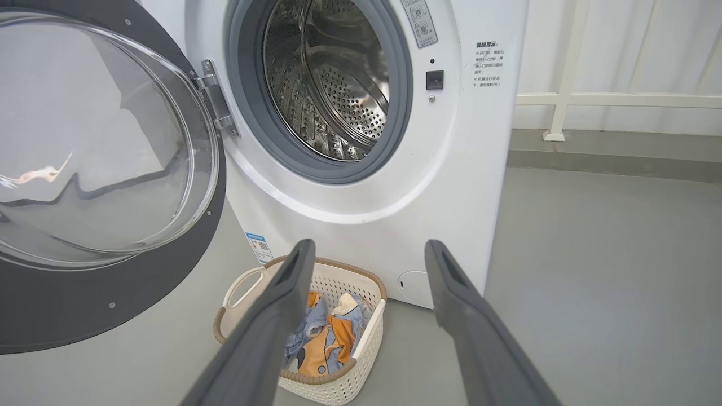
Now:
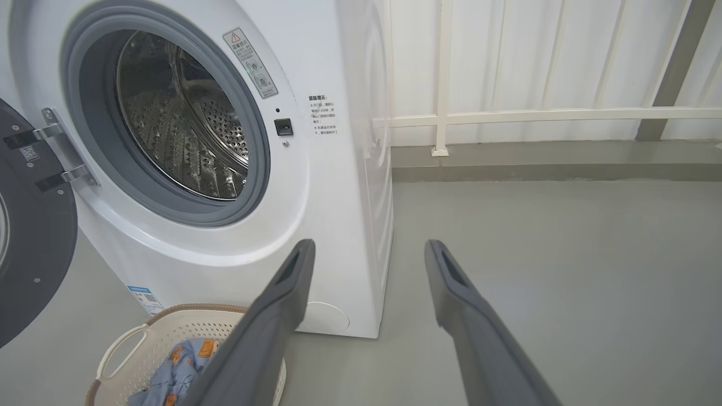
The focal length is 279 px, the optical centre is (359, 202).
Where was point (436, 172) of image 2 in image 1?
[548, 158]
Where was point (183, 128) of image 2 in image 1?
[302, 94]
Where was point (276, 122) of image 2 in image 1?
[428, 74]
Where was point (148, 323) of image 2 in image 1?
[265, 266]
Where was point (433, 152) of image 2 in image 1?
[546, 136]
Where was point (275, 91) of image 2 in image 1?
[435, 40]
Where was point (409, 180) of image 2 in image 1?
[513, 165]
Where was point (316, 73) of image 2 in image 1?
[491, 16]
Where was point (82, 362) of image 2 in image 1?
[202, 293]
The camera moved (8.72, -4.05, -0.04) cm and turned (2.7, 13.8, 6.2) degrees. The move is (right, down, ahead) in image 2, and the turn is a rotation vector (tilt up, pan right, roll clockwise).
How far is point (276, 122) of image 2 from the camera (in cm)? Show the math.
In image 1: (428, 74)
Lens distortion: small
Without the rotation = (428, 74) rotated by (-2.7, -13.8, -6.2) degrees = (346, 90)
Shift in x = 346 - 276 = 70 px
Pixels from centre = 346 - 359 = -13 px
Depth = (focal length · move right - pixels from centre · move ahead) / shift = (279 · 8.72 - (-13) · (-0.04)) / 70 = (2432.88 - 0.52) / 70 = 2432.36 / 70 = 34.7 cm
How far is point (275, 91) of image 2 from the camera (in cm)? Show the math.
In image 1: (435, 40)
Lens distortion: small
Without the rotation = (435, 40) rotated by (-2.7, -13.8, -6.2) degrees = (349, 58)
Shift in x = 349 - 275 = 74 px
Pixels from centre = 349 - 359 = -10 px
Depth = (focal length · move right - pixels from centre · move ahead) / shift = (279 · 8.72 - (-10) · (-0.04)) / 74 = (2432.88 - 0.4) / 74 = 2432.48 / 74 = 32.9 cm
